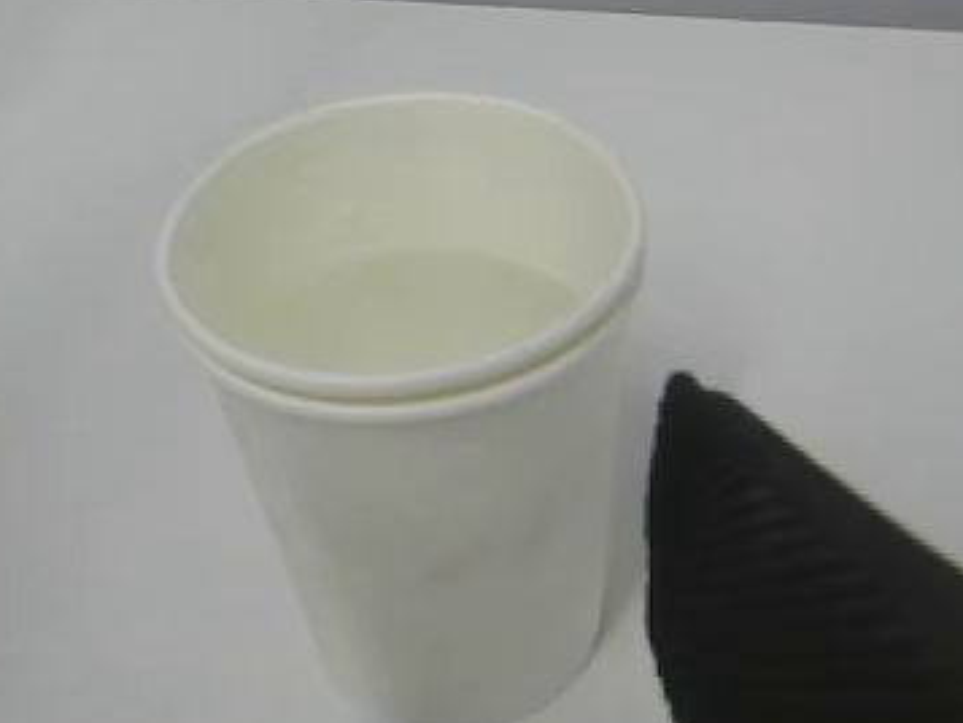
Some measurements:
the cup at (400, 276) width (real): 0.06 m
